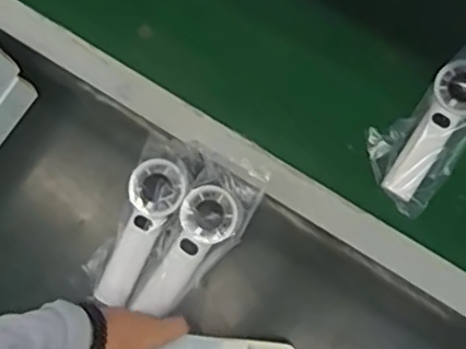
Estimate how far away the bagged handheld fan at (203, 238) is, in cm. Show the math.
Endpoints: (238, 170), (159, 316)
Actual size ≈ 17.1 cm
Size in the image = √((238 − 159)² + (316 − 170)²) = 166 px
Focal length ≈ 640 px
Depth = focal length × actual size / size in the image = 640 × 17.1 / 166 = 65.9 cm
